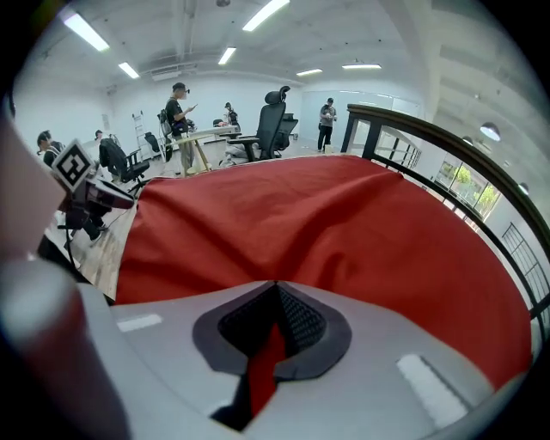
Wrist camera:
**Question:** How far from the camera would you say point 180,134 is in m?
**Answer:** 1.584 meters.

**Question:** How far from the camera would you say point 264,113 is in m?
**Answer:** 1.132 meters.

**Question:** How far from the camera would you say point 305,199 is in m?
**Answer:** 0.233 meters.

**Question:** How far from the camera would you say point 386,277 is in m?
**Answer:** 0.128 meters.

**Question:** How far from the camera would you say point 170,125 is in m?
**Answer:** 1.486 meters.

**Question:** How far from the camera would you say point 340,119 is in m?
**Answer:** 4.087 meters.

